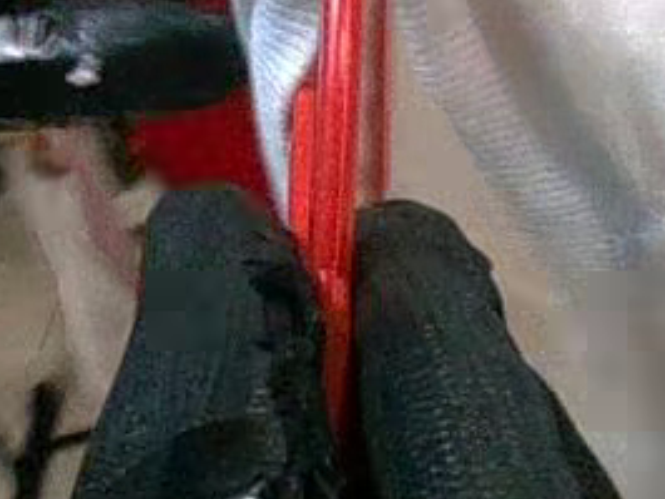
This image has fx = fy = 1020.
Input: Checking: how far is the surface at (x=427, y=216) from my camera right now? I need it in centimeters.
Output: 9.2 centimeters.
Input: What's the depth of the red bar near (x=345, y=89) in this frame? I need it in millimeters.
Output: 85 millimeters.
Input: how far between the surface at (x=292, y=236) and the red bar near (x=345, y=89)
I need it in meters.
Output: 0.014 meters.
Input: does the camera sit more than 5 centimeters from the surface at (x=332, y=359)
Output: Yes.
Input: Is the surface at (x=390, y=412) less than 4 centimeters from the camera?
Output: No.
